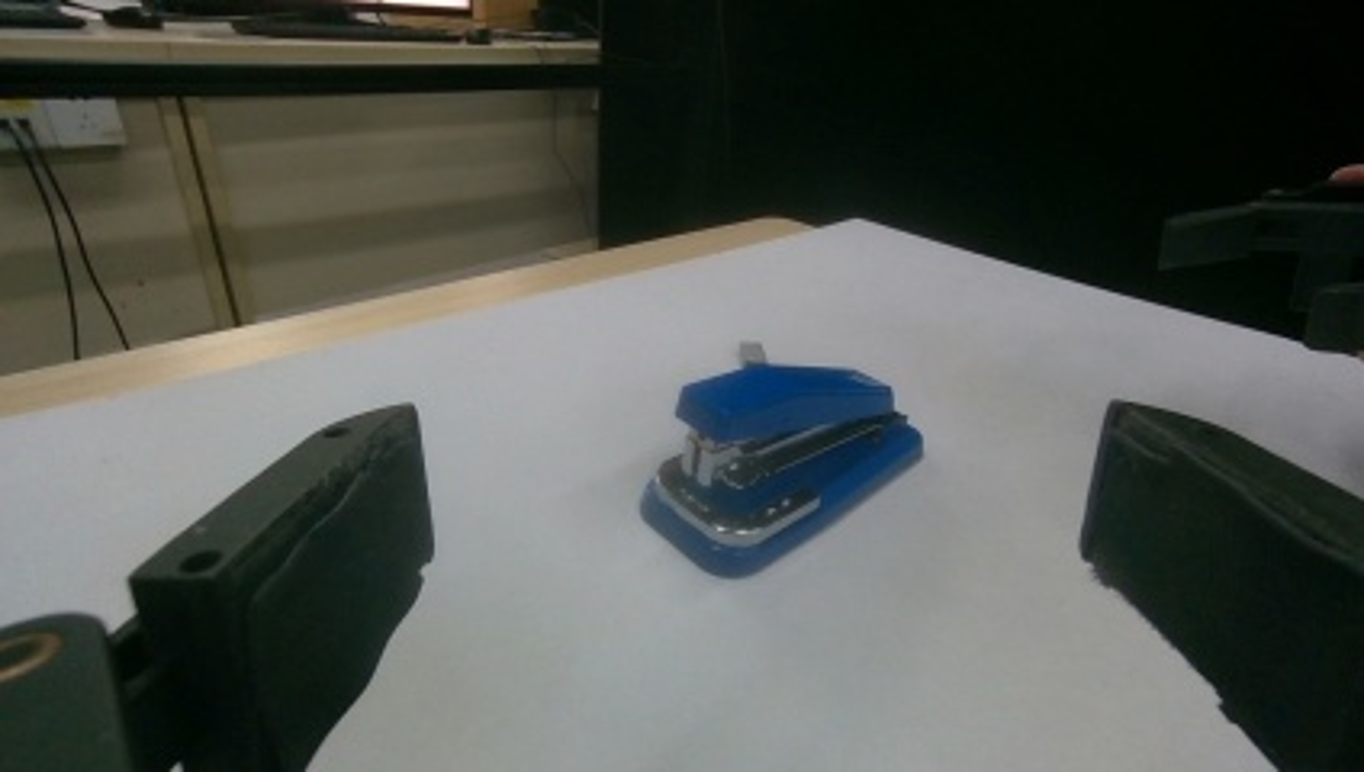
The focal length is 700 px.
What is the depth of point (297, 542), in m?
0.064
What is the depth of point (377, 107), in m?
1.390
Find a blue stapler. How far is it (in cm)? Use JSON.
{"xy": [802, 439], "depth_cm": 28.4}
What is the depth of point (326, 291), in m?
1.453
